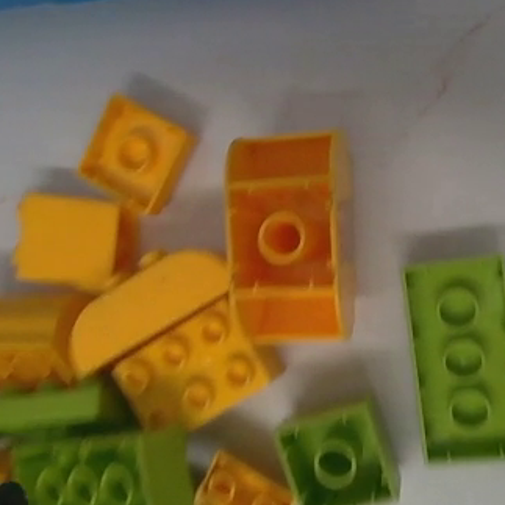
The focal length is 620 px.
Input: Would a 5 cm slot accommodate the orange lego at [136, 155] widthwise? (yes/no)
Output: yes
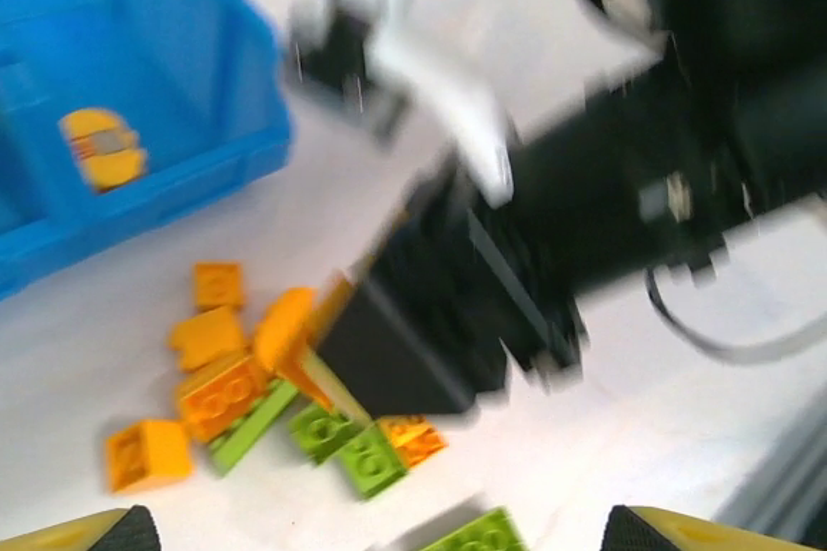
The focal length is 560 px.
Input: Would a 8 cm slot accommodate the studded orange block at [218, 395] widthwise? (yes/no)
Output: yes
